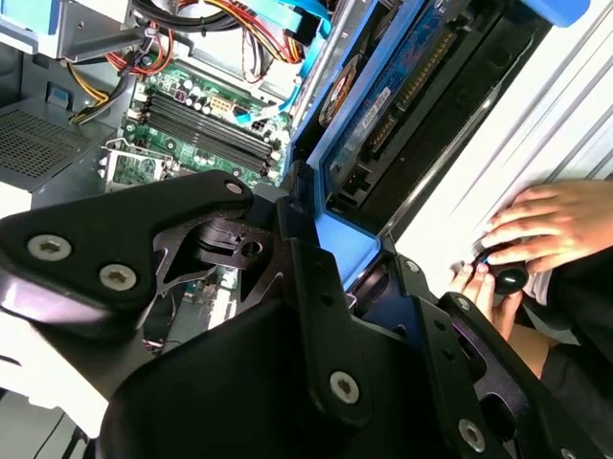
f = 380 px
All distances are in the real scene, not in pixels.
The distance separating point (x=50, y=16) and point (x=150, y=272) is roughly 215 millimeters.
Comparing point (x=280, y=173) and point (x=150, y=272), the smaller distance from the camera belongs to point (x=150, y=272).
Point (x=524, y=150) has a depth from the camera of 423 millimeters.
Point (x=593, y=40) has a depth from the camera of 365 millimeters.
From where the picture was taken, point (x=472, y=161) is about 431 millimeters away.
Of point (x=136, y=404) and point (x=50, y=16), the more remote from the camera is point (x=50, y=16).
